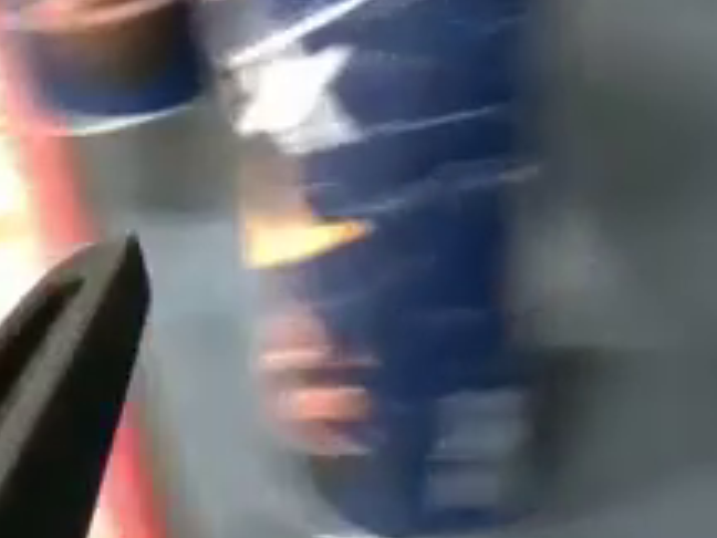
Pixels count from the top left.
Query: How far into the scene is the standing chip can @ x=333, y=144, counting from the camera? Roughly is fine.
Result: Maybe 19 cm.
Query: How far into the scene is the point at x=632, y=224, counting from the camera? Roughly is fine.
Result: Maybe 34 cm.
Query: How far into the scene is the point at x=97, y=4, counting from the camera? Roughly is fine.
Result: Maybe 31 cm.
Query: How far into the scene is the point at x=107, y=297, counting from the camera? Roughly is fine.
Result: Maybe 12 cm.
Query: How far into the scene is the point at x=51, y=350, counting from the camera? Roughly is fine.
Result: Maybe 10 cm.
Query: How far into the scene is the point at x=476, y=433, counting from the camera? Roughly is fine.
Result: Maybe 23 cm.
